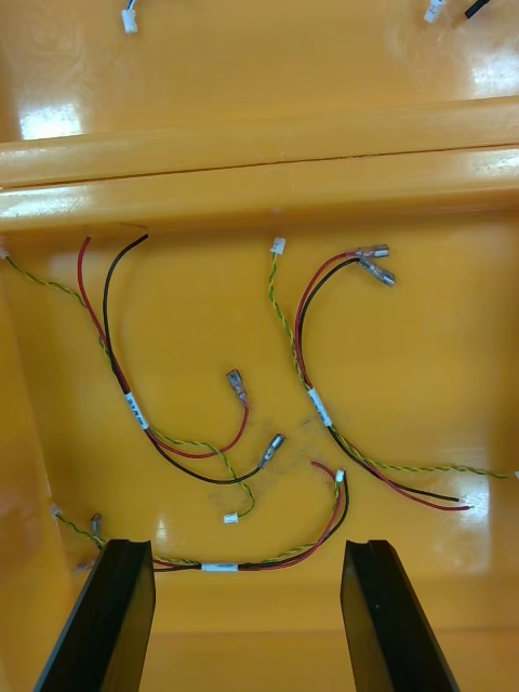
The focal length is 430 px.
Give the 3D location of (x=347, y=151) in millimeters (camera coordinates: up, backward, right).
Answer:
(68, -149, 34)

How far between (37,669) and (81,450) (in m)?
0.127

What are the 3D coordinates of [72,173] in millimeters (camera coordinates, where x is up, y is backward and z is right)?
(63, -154, -65)

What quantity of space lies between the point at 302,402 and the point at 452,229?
0.392ft

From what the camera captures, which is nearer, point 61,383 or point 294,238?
point 294,238

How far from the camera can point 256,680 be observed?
26.0 centimetres

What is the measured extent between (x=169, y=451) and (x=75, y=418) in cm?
5.8

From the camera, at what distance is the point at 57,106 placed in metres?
0.207

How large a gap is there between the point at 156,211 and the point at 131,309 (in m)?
0.086

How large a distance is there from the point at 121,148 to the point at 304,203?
0.225ft

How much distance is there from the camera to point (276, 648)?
0.278m

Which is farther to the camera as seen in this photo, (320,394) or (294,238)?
(320,394)

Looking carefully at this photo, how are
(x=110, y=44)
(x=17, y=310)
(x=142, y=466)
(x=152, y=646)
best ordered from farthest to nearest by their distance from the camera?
(x=152, y=646) → (x=142, y=466) → (x=17, y=310) → (x=110, y=44)

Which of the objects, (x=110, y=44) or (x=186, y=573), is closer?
(x=110, y=44)

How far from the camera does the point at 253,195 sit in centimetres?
15.3

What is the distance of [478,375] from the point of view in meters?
0.233

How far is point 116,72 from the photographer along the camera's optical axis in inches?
7.95

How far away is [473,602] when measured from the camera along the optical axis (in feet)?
0.897

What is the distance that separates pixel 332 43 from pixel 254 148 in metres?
0.092

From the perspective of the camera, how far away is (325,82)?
20.0cm

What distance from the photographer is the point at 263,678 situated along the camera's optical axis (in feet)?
0.858

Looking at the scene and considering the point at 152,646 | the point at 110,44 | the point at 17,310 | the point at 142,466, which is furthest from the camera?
the point at 152,646

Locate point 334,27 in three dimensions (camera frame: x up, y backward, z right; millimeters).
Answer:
(146, -194, 39)
